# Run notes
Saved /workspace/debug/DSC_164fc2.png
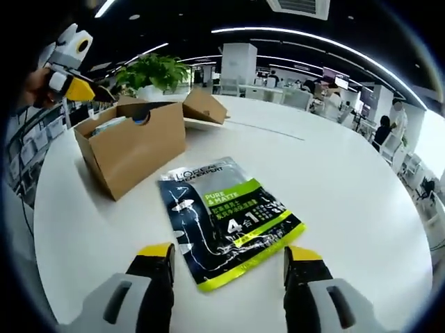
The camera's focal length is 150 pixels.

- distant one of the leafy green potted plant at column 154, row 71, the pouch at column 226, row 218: leafy green potted plant
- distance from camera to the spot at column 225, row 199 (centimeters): 16.5
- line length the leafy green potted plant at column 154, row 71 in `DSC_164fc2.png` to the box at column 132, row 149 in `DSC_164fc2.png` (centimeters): 59.3
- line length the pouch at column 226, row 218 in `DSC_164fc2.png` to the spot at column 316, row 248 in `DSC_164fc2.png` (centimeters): 10.0
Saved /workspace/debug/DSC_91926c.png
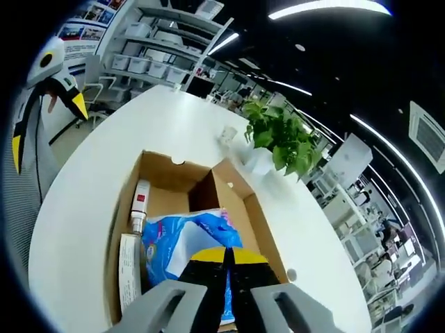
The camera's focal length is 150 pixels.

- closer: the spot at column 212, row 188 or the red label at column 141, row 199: red label at column 141, row 199
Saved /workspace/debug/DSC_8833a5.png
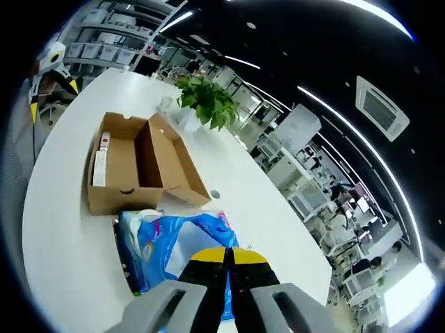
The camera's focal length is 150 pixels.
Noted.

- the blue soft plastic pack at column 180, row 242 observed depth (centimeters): 11.4
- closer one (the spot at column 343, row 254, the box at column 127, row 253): box at column 127, row 253
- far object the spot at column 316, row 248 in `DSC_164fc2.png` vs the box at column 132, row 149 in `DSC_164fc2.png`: box at column 132, row 149 in `DSC_164fc2.png`
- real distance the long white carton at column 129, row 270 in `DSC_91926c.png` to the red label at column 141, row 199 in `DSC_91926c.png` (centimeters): 14.2
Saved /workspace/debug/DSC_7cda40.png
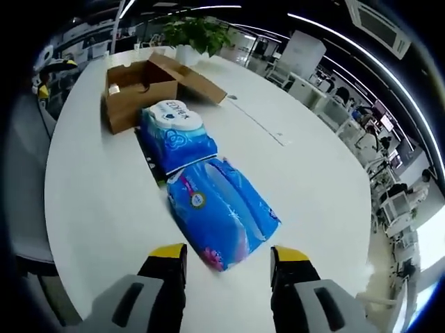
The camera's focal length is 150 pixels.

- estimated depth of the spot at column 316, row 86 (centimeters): 369.1
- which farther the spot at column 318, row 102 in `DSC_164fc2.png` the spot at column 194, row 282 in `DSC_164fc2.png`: spot at column 318, row 102 in `DSC_164fc2.png`
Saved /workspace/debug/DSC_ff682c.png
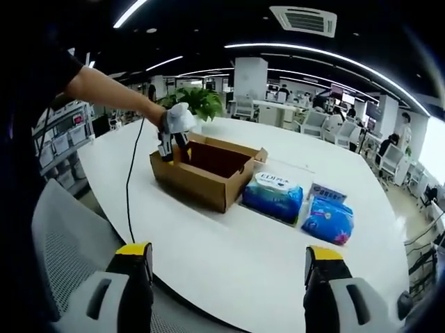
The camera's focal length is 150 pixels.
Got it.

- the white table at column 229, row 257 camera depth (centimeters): 25.1
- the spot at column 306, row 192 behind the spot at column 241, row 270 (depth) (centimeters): 19.1
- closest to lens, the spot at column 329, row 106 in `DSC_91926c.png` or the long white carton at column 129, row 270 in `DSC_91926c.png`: long white carton at column 129, row 270 in `DSC_91926c.png`
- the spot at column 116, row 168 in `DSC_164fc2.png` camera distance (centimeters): 14.1
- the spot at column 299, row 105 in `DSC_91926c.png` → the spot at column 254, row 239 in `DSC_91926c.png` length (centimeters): 652.8
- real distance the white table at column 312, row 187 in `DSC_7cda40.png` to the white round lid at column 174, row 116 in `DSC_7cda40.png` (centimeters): 33.4
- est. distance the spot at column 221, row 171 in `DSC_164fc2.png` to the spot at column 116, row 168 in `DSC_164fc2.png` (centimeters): 14.1
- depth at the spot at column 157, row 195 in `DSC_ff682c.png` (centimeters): 38.7
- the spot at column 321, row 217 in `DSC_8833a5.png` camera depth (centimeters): 216.9
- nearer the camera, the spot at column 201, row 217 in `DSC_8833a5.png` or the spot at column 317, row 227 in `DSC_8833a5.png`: spot at column 201, row 217 in `DSC_8833a5.png`
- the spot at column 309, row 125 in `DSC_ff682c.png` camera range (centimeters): 216.9
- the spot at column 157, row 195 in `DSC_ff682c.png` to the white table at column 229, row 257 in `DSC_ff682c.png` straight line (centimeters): 26.9
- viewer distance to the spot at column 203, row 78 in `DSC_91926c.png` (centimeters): 216.0
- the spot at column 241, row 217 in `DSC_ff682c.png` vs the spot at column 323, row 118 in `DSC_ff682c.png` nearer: spot at column 241, row 217 in `DSC_ff682c.png`
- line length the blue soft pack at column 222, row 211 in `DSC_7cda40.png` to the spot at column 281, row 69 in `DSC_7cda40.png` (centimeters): 348.4
